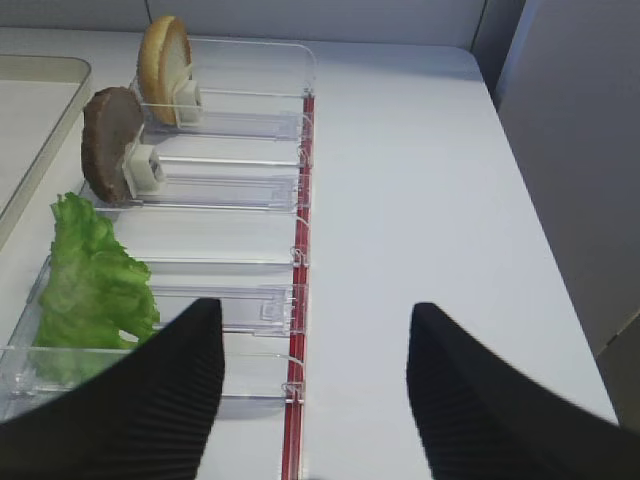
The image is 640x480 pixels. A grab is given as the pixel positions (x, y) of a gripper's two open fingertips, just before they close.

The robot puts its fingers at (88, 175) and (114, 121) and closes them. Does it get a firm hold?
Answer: No

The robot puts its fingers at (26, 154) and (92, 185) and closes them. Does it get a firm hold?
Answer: No

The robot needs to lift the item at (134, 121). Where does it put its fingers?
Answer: [[69, 130], [147, 138]]

